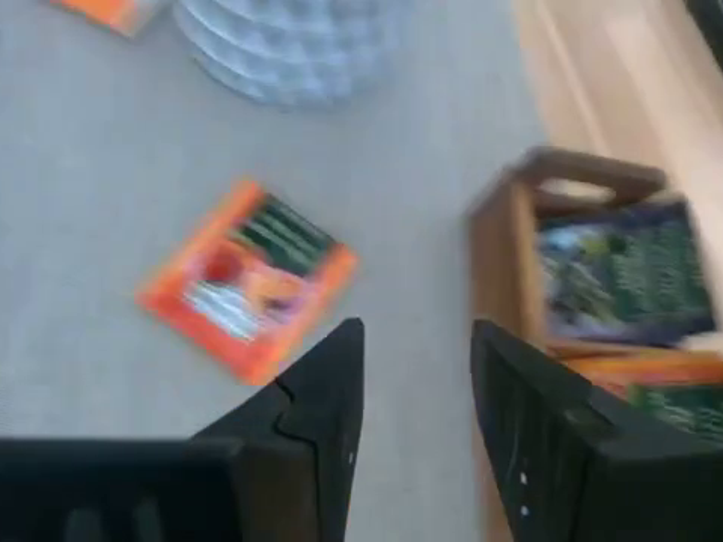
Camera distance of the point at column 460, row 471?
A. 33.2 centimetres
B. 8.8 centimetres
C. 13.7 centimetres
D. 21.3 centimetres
D.
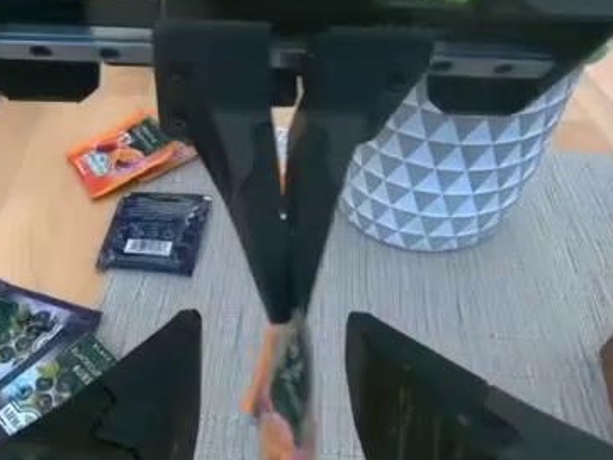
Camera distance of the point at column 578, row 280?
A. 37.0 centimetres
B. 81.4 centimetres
A.
